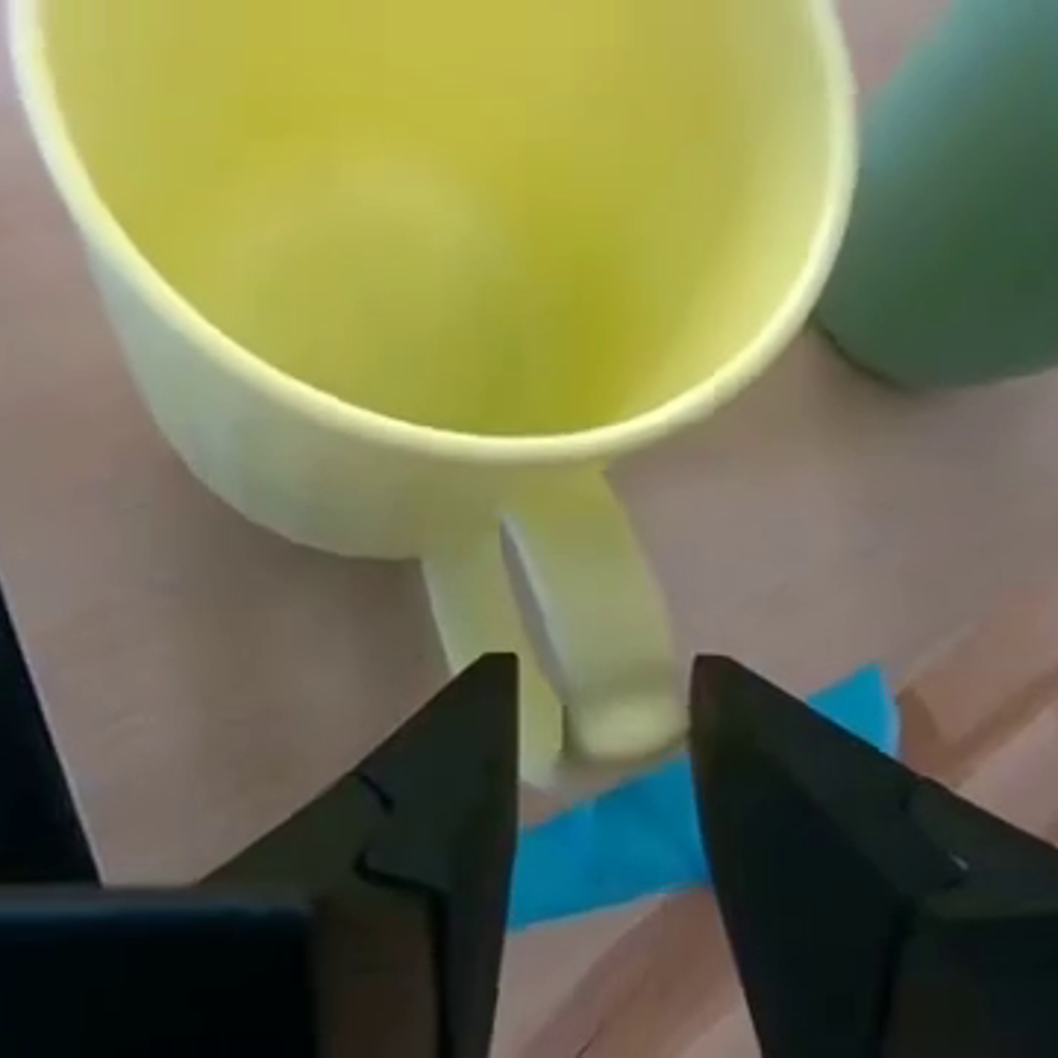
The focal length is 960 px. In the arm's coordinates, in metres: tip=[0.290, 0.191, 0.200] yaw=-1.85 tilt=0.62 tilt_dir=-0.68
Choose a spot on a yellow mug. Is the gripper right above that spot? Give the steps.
Yellow mug: at (436, 265)
Spot straight below the gripper: (621, 702)
Gap right in the picture ≈ -0.014 m
Gap up in the picture ≈ 0.076 m
Picture right, in the arm's axes = (cos(yaw), sin(yaw)) = (cos(-1.85), sin(-1.85)) = (-0.276, -0.961)
Picture up, in the arm's axes = (-sin(yaw), cos(yaw)) = (0.961, -0.276)
Move = gap right × picture right + gap up × picture up = -0.014 × (-0.276, -0.961) + 0.076 × (0.961, -0.276) = (0.077, -0.008) m
New position = tip + move = (0.290, 0.191) + (0.077, -0.008) = (0.367, 0.183) m
Length of the move = √(0.077² + (-0.008)²) = 0.077 m
Lined up (within 0.02 m)? 0.077 ≥ 0.02, so no
